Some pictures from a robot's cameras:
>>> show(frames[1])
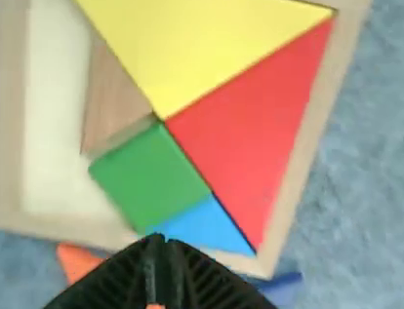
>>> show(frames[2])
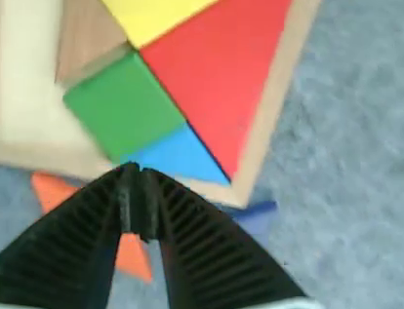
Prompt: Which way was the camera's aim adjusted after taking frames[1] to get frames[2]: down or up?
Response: down

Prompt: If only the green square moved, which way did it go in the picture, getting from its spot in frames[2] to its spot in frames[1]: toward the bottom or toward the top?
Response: toward the bottom

